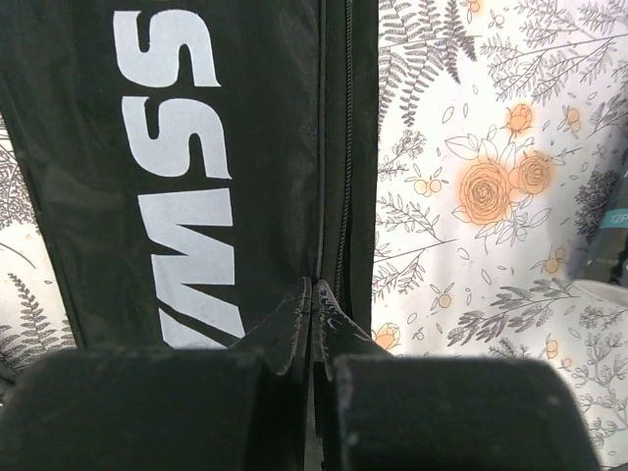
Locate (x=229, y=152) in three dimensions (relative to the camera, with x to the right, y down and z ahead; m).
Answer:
(-0.048, -0.048, 0.211)

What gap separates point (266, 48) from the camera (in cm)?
20.7

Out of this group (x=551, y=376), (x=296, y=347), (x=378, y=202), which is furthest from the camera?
(x=378, y=202)

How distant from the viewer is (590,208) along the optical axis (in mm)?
277

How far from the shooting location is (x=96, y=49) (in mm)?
189

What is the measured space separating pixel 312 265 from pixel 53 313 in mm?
139

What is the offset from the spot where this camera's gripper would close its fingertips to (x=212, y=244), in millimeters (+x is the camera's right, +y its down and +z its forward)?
(-56, -16, 64)

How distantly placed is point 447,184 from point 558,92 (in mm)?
108

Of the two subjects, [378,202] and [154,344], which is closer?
[154,344]

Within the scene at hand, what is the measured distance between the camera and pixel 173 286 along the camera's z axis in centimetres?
21.0

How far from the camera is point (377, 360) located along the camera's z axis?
1.32 inches

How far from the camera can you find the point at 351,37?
0.723 feet

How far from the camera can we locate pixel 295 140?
215mm

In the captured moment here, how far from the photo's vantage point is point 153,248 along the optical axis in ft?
0.679

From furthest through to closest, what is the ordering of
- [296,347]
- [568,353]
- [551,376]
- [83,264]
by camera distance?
[568,353] → [83,264] → [296,347] → [551,376]

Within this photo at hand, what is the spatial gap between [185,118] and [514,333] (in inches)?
10.10

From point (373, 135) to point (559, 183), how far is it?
0.146 meters

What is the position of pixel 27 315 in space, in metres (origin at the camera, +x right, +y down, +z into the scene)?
(-0.147, 0.039, 0.193)

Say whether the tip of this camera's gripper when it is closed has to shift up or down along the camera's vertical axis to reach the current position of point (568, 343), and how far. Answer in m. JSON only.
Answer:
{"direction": "down", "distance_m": 0.059}

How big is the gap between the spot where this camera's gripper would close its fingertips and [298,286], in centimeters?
1.6

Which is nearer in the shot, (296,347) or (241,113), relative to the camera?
(296,347)

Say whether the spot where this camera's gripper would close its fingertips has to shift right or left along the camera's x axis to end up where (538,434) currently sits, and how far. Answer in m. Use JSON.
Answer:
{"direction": "right", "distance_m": 0.019}

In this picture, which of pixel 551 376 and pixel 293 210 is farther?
pixel 293 210

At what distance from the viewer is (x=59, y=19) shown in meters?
0.182

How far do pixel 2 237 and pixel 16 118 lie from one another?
0.059 m

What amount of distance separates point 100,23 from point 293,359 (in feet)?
0.656

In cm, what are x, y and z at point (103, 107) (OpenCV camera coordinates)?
(-10.8, -6.7, 19.3)
